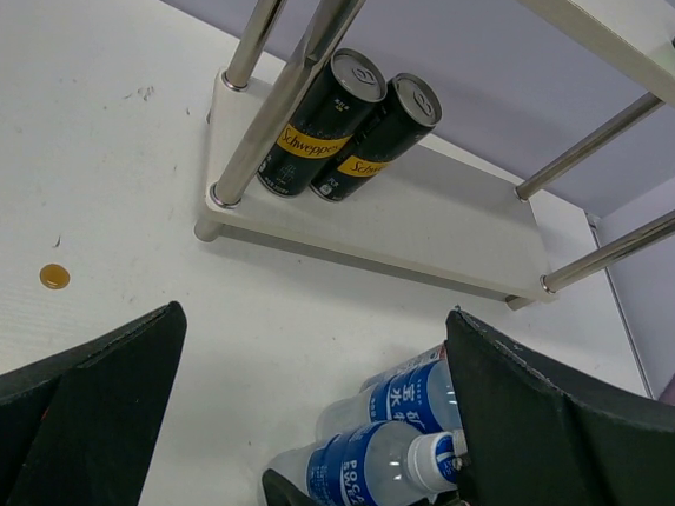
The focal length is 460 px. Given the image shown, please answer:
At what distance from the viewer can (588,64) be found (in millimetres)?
685

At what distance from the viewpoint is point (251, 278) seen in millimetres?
477

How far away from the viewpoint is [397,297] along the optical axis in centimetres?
57.3

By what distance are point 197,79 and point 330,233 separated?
27.2 cm

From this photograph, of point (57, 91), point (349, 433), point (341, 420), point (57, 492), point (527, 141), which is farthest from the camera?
point (527, 141)

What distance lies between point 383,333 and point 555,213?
1.770 feet

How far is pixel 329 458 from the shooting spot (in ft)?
1.081

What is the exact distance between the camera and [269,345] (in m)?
0.452

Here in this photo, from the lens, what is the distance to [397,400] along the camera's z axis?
13.85 inches

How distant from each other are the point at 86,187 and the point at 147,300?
0.125 metres

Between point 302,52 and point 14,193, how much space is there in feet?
0.939

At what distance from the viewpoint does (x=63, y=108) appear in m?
0.455

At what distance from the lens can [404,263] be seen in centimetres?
51.7

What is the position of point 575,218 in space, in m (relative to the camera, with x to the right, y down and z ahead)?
(0.478, -0.069, 0.927)

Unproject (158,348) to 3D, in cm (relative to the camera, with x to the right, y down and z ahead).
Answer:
(-5.0, 2.7, 12.7)

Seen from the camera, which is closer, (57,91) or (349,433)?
(349,433)

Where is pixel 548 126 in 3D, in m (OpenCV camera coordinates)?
(0.359, -0.215, 0.788)

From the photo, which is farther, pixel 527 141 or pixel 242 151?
pixel 527 141

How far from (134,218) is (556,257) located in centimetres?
69.5

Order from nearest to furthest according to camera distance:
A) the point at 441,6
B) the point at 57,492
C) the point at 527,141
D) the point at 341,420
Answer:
the point at 57,492 → the point at 341,420 → the point at 441,6 → the point at 527,141

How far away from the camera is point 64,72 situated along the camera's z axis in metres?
0.475

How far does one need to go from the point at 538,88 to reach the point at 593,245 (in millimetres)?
361

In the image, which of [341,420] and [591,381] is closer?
[591,381]
